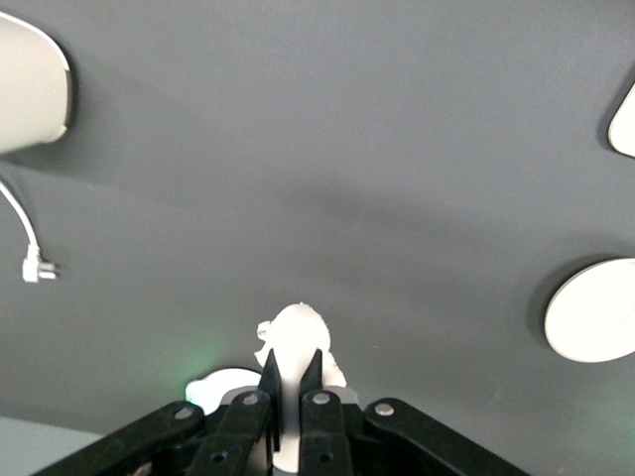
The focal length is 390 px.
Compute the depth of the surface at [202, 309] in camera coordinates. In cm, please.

62.8

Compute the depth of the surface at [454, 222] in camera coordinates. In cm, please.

56.1

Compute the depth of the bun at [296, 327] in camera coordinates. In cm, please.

14.8

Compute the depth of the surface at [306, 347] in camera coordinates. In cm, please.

14.4

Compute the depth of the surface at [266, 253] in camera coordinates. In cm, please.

58.3

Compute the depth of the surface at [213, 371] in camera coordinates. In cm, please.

68.6

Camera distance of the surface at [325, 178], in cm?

53.3

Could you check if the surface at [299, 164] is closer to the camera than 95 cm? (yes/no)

Yes

